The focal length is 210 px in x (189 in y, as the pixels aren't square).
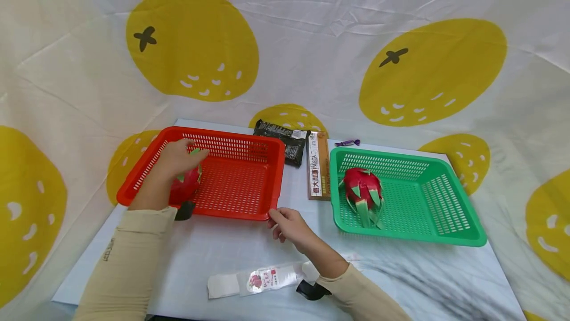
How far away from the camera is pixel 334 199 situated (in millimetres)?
491

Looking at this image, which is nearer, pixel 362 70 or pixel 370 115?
pixel 362 70

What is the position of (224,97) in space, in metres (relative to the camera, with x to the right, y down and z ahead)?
(-0.202, -0.228, 0.675)

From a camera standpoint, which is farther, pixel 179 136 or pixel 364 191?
pixel 179 136

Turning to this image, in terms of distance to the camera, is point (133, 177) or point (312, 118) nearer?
point (133, 177)

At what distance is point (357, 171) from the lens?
570mm

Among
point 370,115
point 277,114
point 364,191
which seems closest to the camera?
point 364,191

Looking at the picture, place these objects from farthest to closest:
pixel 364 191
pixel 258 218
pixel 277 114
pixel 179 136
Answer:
pixel 277 114 > pixel 179 136 > pixel 364 191 > pixel 258 218

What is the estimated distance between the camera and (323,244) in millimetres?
375

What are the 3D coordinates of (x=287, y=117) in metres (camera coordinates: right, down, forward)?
(0.006, -0.164, 0.732)

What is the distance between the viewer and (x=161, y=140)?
0.550 metres

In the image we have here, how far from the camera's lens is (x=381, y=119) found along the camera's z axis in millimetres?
664

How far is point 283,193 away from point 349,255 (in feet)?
0.804

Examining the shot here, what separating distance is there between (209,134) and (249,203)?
25.1 centimetres

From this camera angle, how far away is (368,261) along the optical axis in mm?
502

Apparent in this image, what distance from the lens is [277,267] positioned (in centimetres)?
47.8

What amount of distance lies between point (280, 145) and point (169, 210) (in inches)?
12.69

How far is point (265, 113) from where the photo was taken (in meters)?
0.729

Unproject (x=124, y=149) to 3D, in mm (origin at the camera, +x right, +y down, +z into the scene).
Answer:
(-420, -30, 538)

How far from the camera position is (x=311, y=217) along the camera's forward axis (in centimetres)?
56.5

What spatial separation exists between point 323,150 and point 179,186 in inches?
17.26

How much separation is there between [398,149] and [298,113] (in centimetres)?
40.2

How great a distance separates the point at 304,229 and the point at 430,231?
1.339ft
